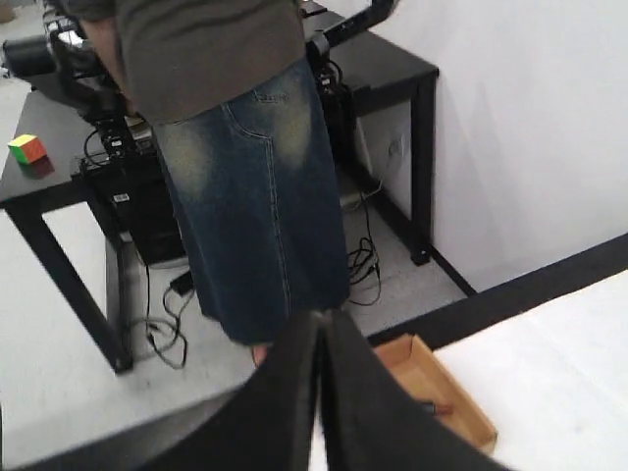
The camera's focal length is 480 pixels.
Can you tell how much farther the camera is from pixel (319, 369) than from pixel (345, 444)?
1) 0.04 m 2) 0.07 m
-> 1) 0.04 m
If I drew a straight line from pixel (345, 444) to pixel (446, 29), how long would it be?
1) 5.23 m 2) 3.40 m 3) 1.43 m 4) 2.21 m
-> 3) 1.43 m
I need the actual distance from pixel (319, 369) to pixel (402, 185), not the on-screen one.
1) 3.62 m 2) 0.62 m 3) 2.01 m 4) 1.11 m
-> 3) 2.01 m
